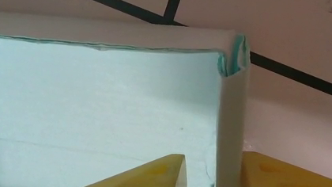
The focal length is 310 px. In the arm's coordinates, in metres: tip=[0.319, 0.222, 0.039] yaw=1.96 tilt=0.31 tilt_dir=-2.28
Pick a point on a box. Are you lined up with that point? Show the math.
Box: pixel (72, 98)
Going straight down, the gripper lands at: (219, 136)
Offset right in the picture: about -0.056 m
Offset up in the picture: about 0.014 m
Picture right, in the arm's axes = (cos(yaw), sin(yaw)) = (cos(1.96), sin(1.96)) = (-0.379, 0.925)
Picture up, in the arm's axes = (-sin(yaw), cos(yaw)) = (-0.925, -0.379)
Move = offset right * picture right + offset up * picture up = -0.056 * (-0.379, 0.925) + 0.014 * (-0.925, -0.379) = (0.008, -0.057) m
Goal = tip + move = (0.319, 0.222) + (0.008, -0.057) = (0.327, 0.165) m
Distance to move = sqrt(0.008^2 + (-0.057)^2) = 0.058 m
Lined up (within 0.02 m)? 0.058 >= 0.02, so no
